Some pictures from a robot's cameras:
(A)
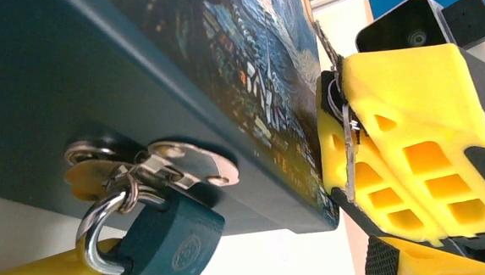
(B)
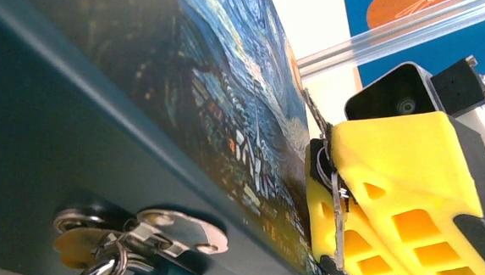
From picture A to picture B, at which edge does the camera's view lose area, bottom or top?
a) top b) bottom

b

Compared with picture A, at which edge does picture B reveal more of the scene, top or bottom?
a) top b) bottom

a

